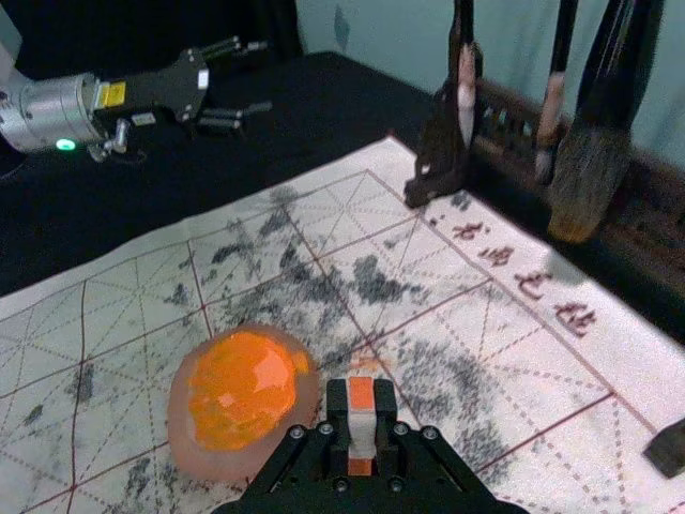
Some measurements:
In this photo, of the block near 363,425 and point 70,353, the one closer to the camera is the block near 363,425.
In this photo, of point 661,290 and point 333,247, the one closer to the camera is point 661,290.
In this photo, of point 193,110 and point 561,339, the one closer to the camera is point 561,339.
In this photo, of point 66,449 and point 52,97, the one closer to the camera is point 66,449.
